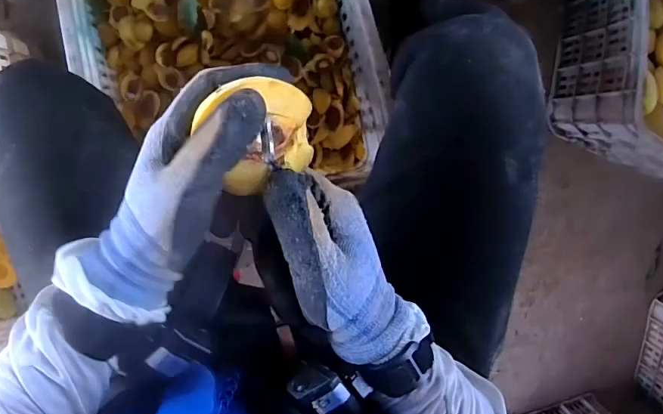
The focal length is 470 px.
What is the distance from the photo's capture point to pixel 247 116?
21.8 cm

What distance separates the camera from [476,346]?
36.0 cm

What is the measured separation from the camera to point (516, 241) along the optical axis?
13.77 inches

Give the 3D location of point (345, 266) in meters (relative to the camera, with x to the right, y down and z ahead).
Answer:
(0.009, 0.033, 0.259)

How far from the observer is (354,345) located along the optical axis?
11.00 inches

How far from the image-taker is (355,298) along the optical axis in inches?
10.37

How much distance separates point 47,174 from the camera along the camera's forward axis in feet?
1.076

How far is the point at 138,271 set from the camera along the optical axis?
0.796ft

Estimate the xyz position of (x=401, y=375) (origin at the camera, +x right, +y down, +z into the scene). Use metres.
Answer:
(0.049, 0.105, 0.280)

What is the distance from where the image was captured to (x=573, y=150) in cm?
83.9

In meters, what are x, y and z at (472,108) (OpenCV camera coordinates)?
(0.104, -0.066, 0.317)

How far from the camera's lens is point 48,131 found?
335 mm
